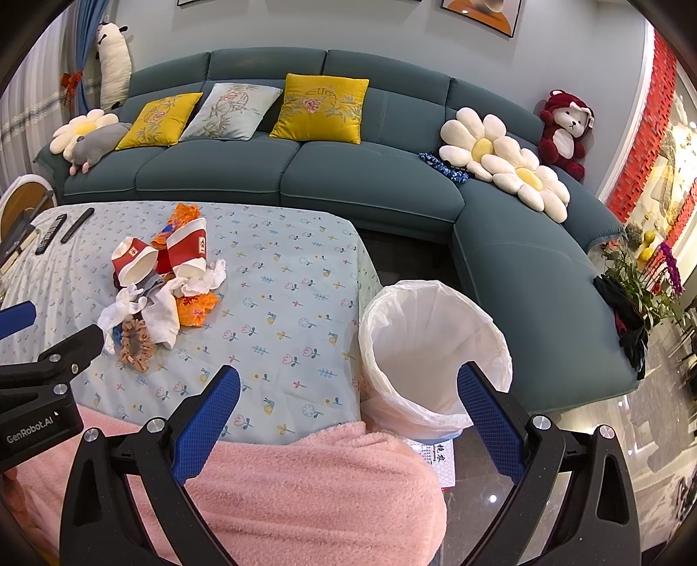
From the camera, how far is the spot at pixel [394, 521]? Use m. A rough figure will do. -> 0.18 m.
Can you tell how far the floral cloth at pixel [283, 278] is from the camera? Use m. A rough figure will do. -> 0.45 m.
Estimate the distance from the camera to the white bag at pixel [431, 348]. Use m. A rough figure will do. -> 0.52 m.
Need to know the nearer one: the tan scrunchie at pixel [136, 340] or the spot at pixel [351, 488]. -> The spot at pixel [351, 488].
Is the spot at pixel [265, 111] less than 2 m out from the lens? -> Yes.
